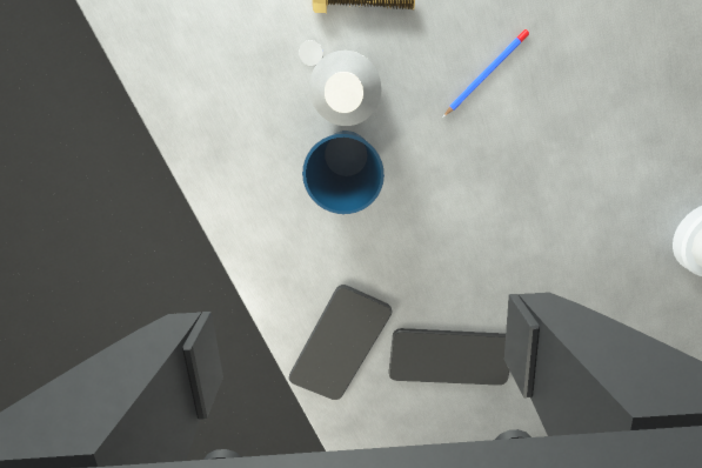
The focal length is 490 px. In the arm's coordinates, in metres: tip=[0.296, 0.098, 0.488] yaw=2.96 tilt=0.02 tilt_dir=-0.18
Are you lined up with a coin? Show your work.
Coin: pixel (311, 52)
Where the gripper would land: (360, 114)
Gap right in the image ≈ -0.047 m
Gap up in the image ≈ 0.064 m
Image right, in the arm's axes = (cos(yaw), sin(yaw)) = (cos(2.96), sin(2.96)) = (-0.984, 0.181)
Image up, in the arm's axes = (-sin(yaw), cos(yaw)) = (-0.181, -0.984)
Move = gap right · image right + gap up · image up = -0.047 · (-0.984, 0.181) + 0.064 · (-0.181, -0.984) = (0.035, -0.071) m
Target = tip + move = (0.296, 0.098) + (0.035, -0.071) = (0.331, 0.027) m
Distance to move = √(0.035² + (-0.071)²) = 0.079 m
Lined up (within 0.02 m)? 0.079 ≥ 0.02, so no
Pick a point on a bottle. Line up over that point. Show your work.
Bottle: pixel (345, 87)
Where the gripper would land: (360, 114)
Gap right in the image ≈ -0.011 m
Gap up in the image ≈ 0.037 m
Image right, in the arm's axes = (cos(yaw), sin(yaw)) = (cos(2.96), sin(2.96)) = (-0.984, 0.181)
Image up, in the arm's axes = (-sin(yaw), cos(yaw)) = (-0.181, -0.984)
Move = gap right · image right + gap up · image up = -0.011 · (-0.984, 0.181) + 0.037 · (-0.181, -0.984) = (0.004, -0.038) m
Target = tip + move = (0.296, 0.098) + (0.004, -0.038) = (0.300, 0.060) m
Distance to move = √(0.004² + (-0.038)²) = 0.038 m
Lined up to begin with (within 0.02 m)? 0.038 ≥ 0.02, so no
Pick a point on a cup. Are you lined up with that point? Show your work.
Cup: pixel (343, 173)
Where the gripper would land: (360, 114)
Gap right in the image ≈ -0.021 m
Gap up in the image ≈ -0.062 m
Image right, in the arm's axes = (cos(yaw), sin(yaw)) = (cos(2.96), sin(2.96)) = (-0.984, 0.181)
Image up, in the arm's axes = (-sin(yaw), cos(yaw)) = (-0.181, -0.984)
Move = gap right · image right + gap up · image up = -0.021 · (-0.984, 0.181) + (-0.062) · (-0.181, -0.984) = (0.032, 0.057) m
Target = tip + move = (0.296, 0.098) + (0.032, 0.057) = (0.328, 0.155) m
Distance to move = √(0.032² + 0.057²) = 0.065 m
Lined up (within 0.02 m)? 0.065 ≥ 0.02, so no
